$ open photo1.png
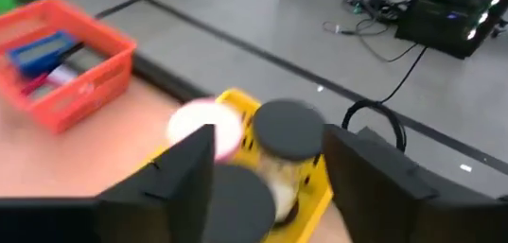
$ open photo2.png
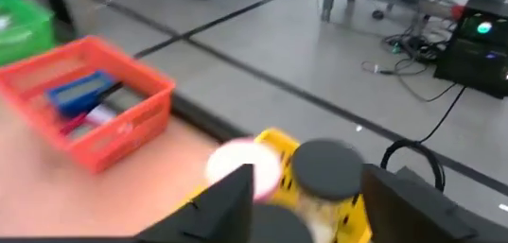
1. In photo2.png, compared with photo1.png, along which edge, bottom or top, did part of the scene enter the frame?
top
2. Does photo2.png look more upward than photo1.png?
yes
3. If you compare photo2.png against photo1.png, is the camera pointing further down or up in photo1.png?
down
